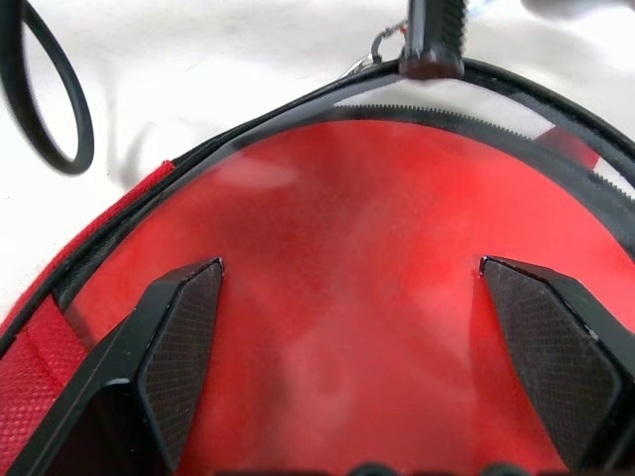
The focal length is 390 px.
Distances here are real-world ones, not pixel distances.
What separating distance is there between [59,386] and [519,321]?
0.321ft

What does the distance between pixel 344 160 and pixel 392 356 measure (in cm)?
5.9

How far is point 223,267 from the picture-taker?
0.332 feet

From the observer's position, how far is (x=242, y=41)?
0.184 metres

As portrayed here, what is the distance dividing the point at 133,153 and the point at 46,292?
7.0 cm

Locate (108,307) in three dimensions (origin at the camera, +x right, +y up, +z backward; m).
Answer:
(-0.049, -0.017, -0.093)

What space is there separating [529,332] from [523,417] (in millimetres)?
22

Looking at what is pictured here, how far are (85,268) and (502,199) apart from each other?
0.115 m

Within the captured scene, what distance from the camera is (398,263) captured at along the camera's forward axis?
105 millimetres

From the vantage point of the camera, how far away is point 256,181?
11.4 cm

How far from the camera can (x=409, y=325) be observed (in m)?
0.098

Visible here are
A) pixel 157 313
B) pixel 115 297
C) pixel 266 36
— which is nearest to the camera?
pixel 157 313

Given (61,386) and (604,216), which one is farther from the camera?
(604,216)

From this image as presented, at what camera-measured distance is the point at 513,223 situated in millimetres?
111

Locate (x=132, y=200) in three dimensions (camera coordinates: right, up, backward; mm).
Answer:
(-50, 10, -109)

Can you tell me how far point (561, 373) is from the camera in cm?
7.2

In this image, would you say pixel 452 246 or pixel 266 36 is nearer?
pixel 452 246

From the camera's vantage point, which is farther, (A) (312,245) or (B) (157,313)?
(A) (312,245)

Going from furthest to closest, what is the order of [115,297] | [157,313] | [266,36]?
1. [266,36]
2. [115,297]
3. [157,313]

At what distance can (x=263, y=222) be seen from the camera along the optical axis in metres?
0.109

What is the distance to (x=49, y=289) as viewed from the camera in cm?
9.4

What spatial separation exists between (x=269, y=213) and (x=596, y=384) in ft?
0.266

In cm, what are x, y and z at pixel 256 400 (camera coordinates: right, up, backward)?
(-1.3, -3.7, -8.9)
